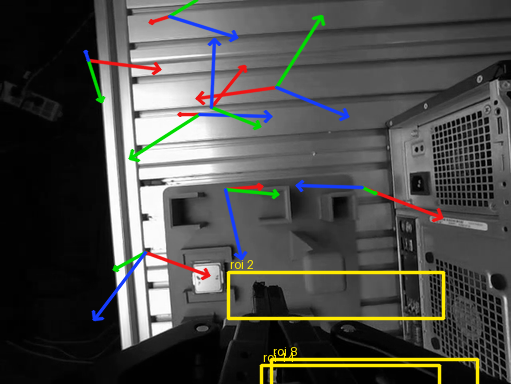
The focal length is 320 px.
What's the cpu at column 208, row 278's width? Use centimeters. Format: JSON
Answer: {"answer_cm": 3.5}
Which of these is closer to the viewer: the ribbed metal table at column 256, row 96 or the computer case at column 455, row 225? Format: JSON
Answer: {"answer": "computer case"}
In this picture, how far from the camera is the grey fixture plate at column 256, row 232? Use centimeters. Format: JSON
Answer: {"answer_cm": 36.2}
